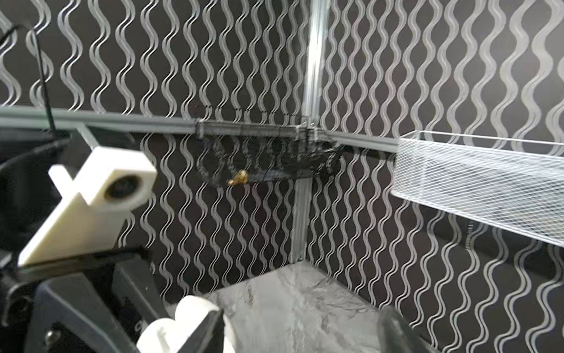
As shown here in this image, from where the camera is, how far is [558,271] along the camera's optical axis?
43.0 centimetres

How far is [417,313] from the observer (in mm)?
629

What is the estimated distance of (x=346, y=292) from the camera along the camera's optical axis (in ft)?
2.434

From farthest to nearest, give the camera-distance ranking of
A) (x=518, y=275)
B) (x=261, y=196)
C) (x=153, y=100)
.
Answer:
(x=261, y=196), (x=153, y=100), (x=518, y=275)

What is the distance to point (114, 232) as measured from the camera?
20.8 centimetres

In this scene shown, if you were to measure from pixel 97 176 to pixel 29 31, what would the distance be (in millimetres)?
495

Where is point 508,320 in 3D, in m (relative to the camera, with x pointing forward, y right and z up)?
(0.487, 0.429, -0.254)

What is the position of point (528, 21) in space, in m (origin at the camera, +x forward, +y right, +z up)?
(0.444, 0.441, 0.258)

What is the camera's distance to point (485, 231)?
514 mm

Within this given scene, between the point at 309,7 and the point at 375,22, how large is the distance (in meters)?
0.222

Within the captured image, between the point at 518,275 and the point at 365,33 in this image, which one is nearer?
the point at 518,275

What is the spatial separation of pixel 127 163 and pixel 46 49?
48.8 cm

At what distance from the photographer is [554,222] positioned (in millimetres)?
328

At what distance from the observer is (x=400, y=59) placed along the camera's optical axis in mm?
641

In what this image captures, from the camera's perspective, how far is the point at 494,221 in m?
0.383

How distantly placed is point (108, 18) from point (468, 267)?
0.844 m

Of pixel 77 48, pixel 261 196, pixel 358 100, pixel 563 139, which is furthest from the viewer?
pixel 261 196

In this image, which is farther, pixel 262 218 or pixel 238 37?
pixel 262 218

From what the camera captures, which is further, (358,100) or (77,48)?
(358,100)

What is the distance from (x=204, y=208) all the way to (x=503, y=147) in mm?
675

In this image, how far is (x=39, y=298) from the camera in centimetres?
15.7

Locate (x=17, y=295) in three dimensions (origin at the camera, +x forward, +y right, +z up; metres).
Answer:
(0.153, -0.136, -0.057)

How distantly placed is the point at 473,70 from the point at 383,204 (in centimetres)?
34.7
